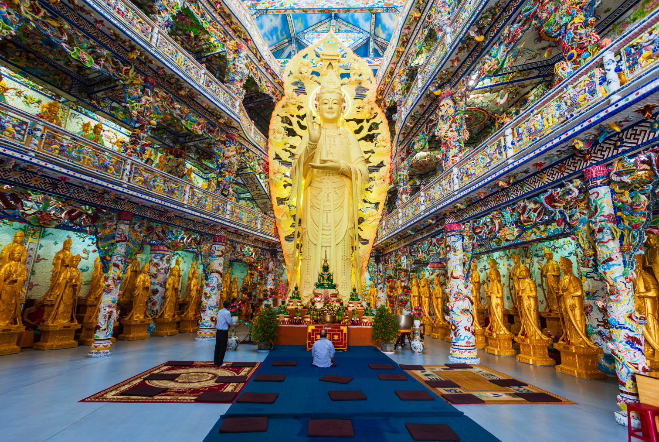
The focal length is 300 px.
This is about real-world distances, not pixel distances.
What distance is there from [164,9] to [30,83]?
483 centimetres

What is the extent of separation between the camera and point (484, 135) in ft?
36.6

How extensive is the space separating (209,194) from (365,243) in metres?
5.93

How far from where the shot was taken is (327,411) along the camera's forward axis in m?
3.85

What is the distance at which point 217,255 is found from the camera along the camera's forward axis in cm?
1038

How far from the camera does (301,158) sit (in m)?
9.58

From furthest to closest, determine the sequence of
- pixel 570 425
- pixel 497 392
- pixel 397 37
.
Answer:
pixel 397 37
pixel 497 392
pixel 570 425

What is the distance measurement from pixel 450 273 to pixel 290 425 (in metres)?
5.70

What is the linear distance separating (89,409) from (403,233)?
9.85 m

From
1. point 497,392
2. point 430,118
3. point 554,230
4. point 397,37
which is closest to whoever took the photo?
point 497,392

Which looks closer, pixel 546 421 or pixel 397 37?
pixel 546 421

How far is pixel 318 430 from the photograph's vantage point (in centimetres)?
331

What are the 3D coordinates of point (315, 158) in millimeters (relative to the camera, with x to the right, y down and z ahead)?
(-454, -2061, 9891)

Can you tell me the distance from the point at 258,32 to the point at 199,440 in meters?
14.2

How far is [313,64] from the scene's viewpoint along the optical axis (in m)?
12.0

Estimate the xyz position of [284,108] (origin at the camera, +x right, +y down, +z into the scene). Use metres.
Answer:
(-1.80, -4.52, 12.06)

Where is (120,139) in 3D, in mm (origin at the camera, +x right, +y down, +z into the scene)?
(-7045, -2739, 10102)

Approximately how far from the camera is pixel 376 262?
16484mm

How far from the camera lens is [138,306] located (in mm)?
10508

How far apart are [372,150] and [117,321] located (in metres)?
11.4

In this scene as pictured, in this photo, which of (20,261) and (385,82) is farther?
(385,82)

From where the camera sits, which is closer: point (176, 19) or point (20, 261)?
point (20, 261)

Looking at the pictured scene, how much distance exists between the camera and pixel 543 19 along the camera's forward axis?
5.17 metres
